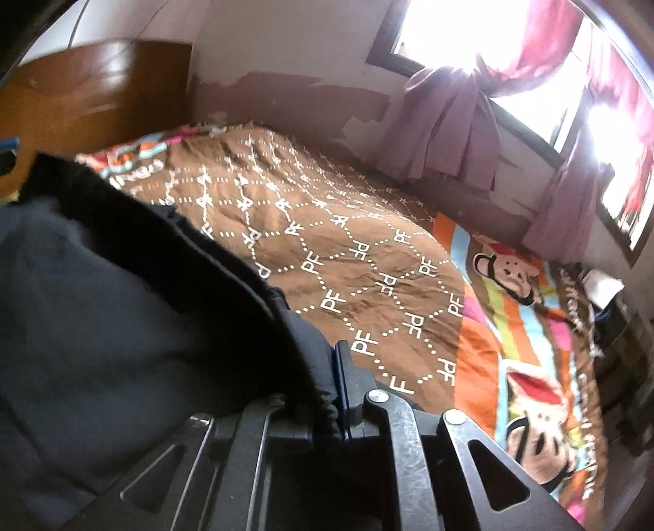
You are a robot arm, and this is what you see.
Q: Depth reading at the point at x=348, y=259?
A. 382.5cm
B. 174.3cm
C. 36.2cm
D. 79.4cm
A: C
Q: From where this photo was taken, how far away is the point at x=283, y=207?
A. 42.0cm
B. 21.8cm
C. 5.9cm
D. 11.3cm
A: A
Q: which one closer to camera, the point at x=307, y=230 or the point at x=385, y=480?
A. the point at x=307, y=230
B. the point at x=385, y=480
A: B
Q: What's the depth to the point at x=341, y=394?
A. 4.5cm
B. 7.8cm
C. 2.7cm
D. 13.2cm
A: B
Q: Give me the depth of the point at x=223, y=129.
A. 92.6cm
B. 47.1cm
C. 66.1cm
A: C
